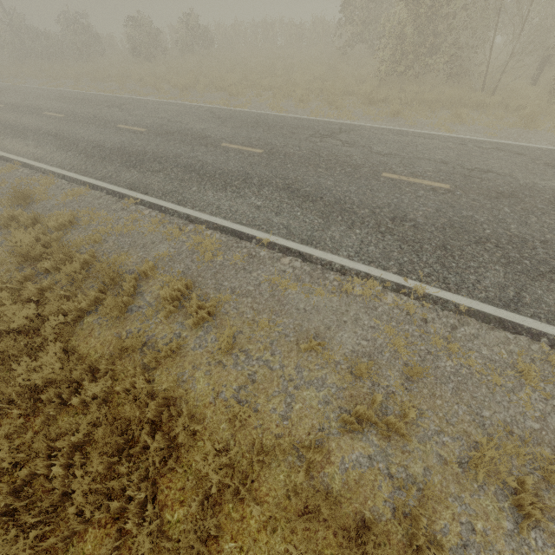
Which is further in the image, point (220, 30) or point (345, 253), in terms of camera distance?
point (220, 30)

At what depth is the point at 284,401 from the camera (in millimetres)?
4371

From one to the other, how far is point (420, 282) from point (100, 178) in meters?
10.3

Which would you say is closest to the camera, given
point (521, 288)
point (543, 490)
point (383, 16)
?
point (543, 490)

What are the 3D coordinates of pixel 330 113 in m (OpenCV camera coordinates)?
(2.26, -6.95, 11.74)

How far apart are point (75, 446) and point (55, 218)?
663cm

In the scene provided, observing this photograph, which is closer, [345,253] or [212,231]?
[345,253]

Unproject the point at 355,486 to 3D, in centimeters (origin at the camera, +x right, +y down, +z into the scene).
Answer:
(103, 275, 364)

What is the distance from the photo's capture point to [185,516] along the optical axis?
369 centimetres

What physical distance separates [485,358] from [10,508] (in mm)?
7352

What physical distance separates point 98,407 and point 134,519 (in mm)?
1840

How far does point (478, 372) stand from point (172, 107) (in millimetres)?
16032

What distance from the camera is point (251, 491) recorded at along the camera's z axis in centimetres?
377

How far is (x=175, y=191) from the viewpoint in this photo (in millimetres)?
8445

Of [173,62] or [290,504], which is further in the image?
[173,62]

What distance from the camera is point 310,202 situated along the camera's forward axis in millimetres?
7426

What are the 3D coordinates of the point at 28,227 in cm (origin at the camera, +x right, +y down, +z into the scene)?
(-718, -144, 800)

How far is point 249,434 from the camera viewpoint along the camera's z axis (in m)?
4.20

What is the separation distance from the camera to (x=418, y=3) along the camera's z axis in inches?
428

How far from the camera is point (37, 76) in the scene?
71.2 feet

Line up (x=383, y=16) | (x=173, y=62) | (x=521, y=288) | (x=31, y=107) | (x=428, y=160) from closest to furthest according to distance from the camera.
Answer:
(x=521, y=288)
(x=428, y=160)
(x=383, y=16)
(x=31, y=107)
(x=173, y=62)

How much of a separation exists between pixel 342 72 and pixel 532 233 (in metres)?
13.6

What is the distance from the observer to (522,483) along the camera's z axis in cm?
343
